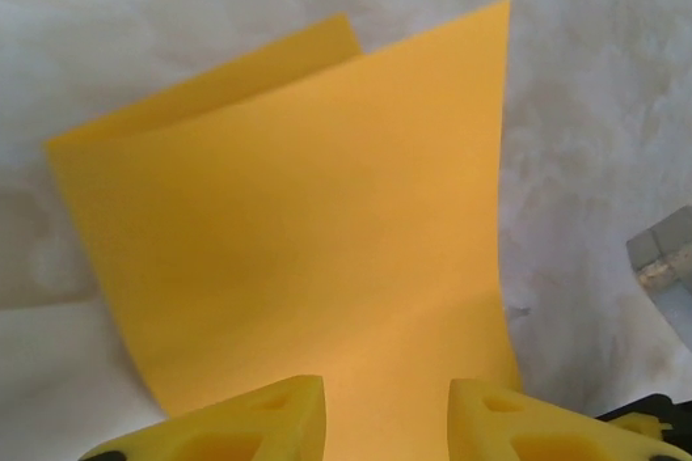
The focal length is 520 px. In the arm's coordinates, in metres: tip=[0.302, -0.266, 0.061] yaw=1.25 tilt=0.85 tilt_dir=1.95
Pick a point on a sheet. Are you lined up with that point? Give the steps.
Sheet: at (313, 236)
Spot straight below the gripper: (265, 356)
Offset right in the image ≈ 0.013 m
Offset up in the image ≈ 0.031 m
Image right, in the arm's axes = (cos(yaw), sin(yaw)) = (cos(1.25), sin(1.25)) = (0.315, 0.949)
Image up, in the arm's axes = (-sin(yaw), cos(yaw)) = (-0.949, 0.315)
Move = offset right × image right + offset up × image up = 0.013 × (0.315, 0.949) + 0.031 × (-0.949, 0.315) = (-0.025, 0.022) m
Goal = tip + move = (0.302, -0.266) + (-0.025, 0.022) = (0.277, -0.244) m
Distance to move = √((-0.025)² + 0.022²) = 0.033 m
Lined up (within 0.02 m)? 0.033 ≥ 0.02, so no
